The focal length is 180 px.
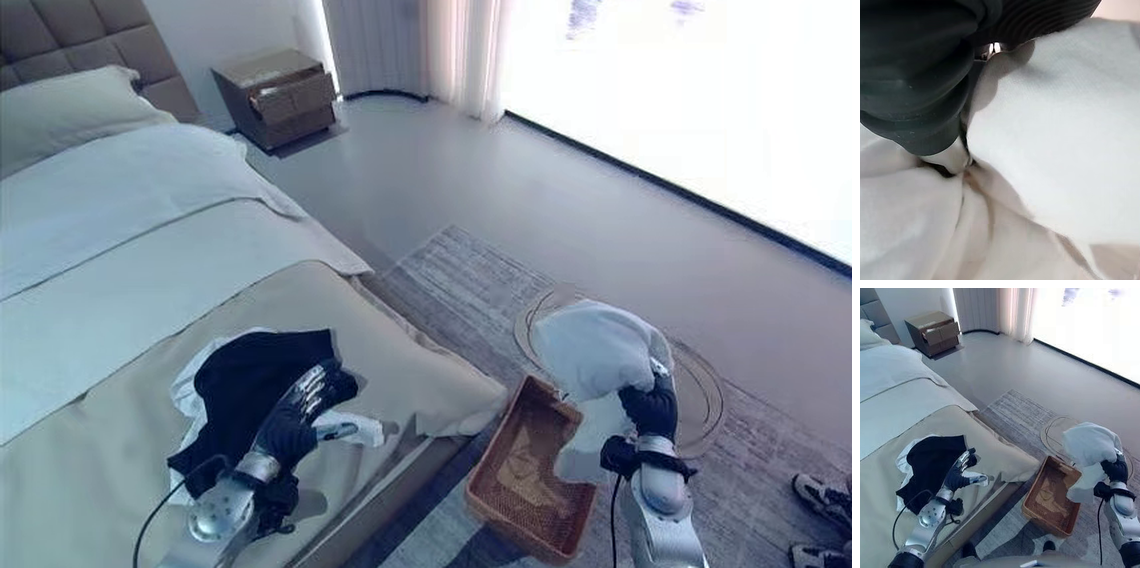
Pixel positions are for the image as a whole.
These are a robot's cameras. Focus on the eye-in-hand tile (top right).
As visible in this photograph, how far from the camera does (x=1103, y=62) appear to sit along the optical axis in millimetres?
76

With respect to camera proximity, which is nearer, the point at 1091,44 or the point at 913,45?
the point at 913,45

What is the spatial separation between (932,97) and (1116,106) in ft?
0.235

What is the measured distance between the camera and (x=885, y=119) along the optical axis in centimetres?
5.7

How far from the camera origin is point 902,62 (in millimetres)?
42

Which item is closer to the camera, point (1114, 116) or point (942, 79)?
point (942, 79)

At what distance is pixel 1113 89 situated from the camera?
3.10 inches

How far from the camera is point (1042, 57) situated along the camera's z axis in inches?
3.05

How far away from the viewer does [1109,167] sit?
0.086 m

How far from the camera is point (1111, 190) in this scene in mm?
88

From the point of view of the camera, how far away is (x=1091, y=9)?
0.091 m

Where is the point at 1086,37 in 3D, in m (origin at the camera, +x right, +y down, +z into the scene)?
(0.032, -0.038, 0.074)

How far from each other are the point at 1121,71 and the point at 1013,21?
0.150 feet

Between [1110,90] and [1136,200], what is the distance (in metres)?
0.050

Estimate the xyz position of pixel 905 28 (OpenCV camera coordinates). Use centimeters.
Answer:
(-1.9, -2.3, 3.7)

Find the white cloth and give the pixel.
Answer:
(1065,145)
